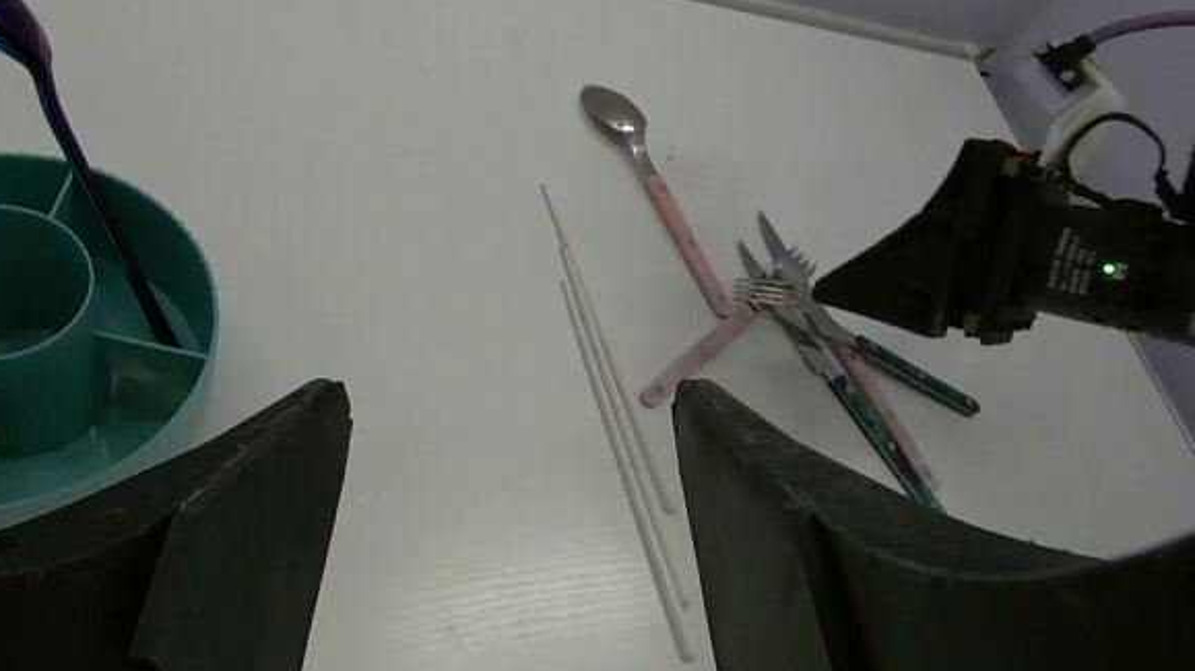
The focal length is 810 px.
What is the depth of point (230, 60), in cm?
50.0
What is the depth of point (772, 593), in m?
0.09
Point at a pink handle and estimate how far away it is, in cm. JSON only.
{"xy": [655, 188], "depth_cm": 57.5}
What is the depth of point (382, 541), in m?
0.39
